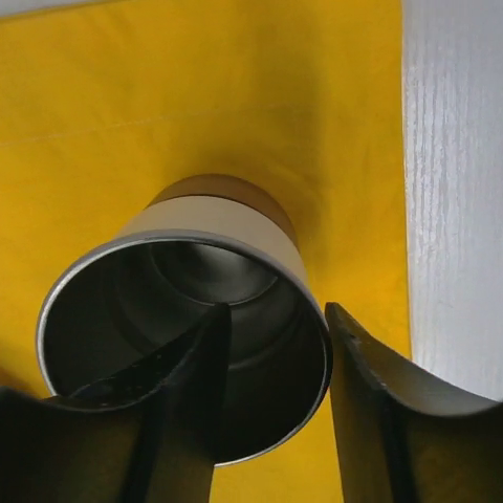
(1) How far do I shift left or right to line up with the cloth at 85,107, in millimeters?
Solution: 75 mm left
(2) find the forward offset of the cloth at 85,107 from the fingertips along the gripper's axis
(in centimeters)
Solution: 7 cm
